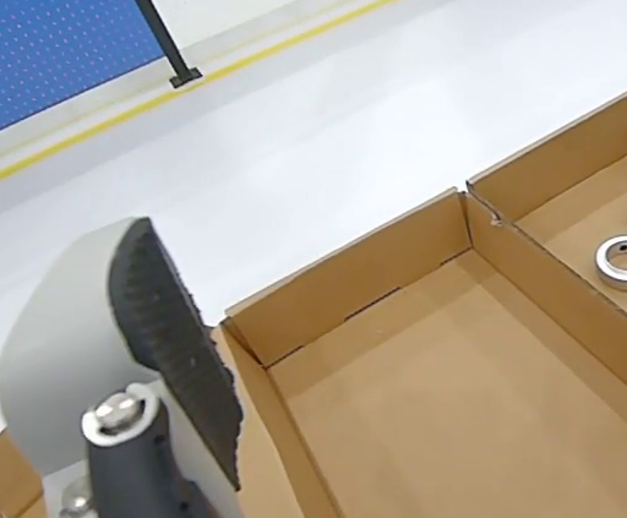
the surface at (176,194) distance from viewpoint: 214.8cm
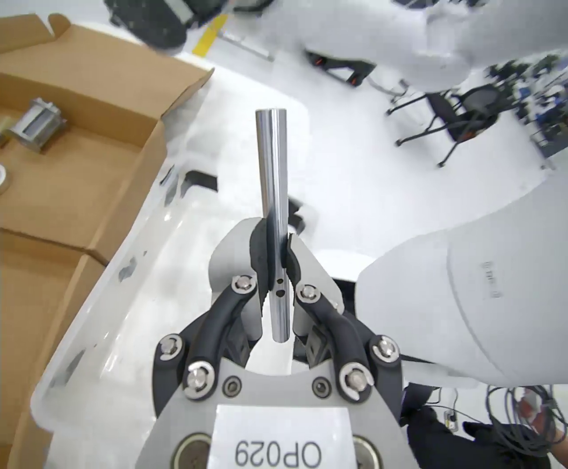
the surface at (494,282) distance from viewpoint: 20.5cm
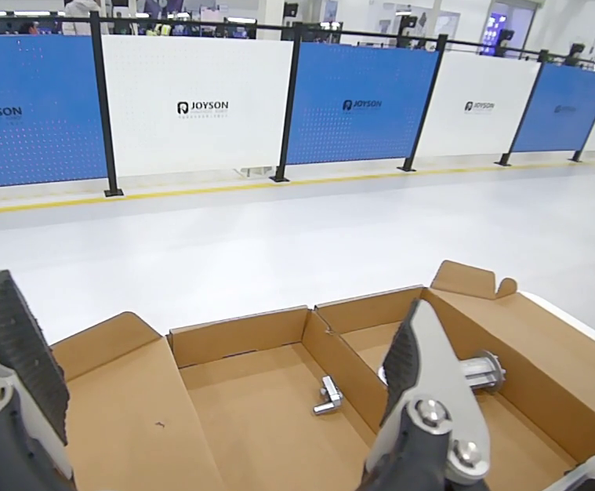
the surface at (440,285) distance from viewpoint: 67.8cm
